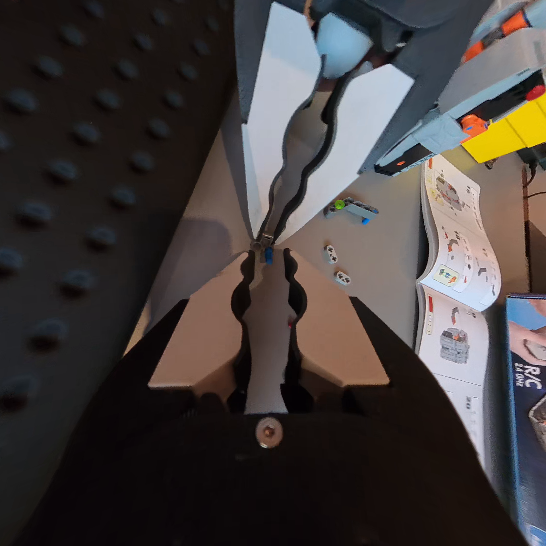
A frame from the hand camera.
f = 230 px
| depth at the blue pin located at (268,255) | 15.0 centimetres. |
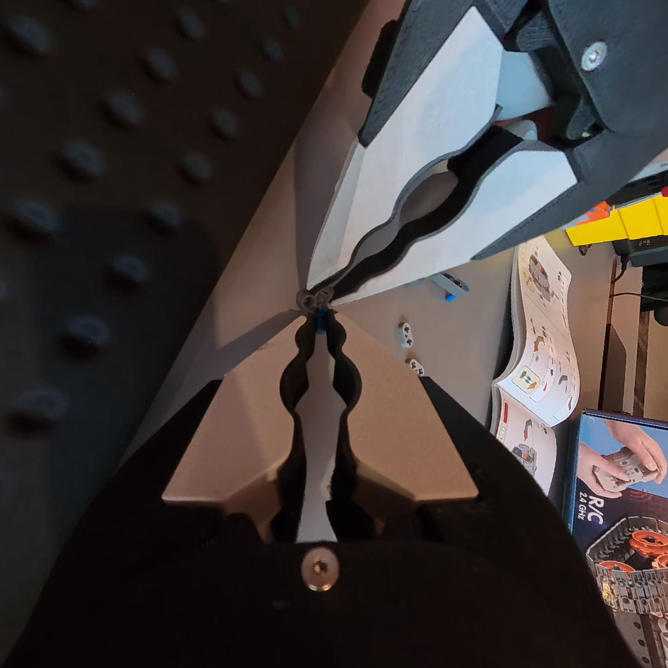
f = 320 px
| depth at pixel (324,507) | 15.8 centimetres. |
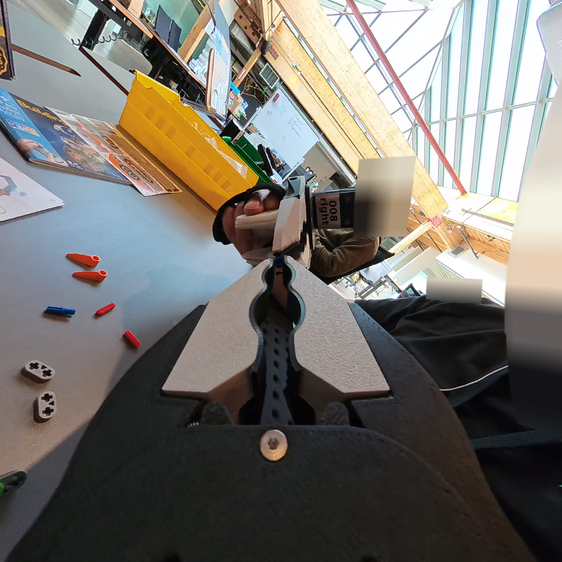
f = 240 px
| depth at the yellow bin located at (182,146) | 48.4 centimetres. |
